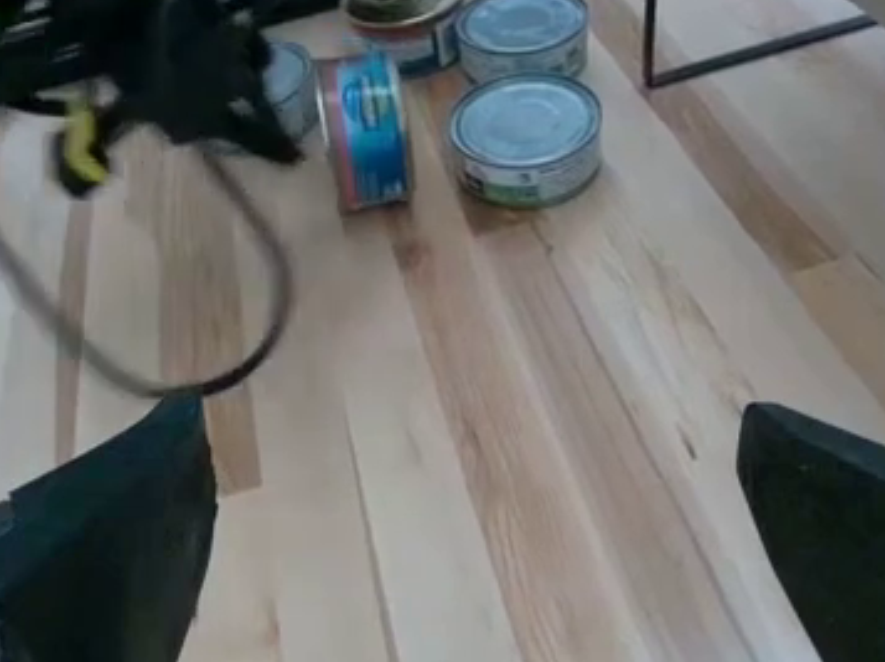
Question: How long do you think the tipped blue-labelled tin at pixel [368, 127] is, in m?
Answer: About 0.084 m.

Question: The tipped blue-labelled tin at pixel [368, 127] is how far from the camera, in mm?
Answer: About 439 mm.

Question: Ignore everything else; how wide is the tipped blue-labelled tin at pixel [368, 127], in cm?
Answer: About 4.4 cm.

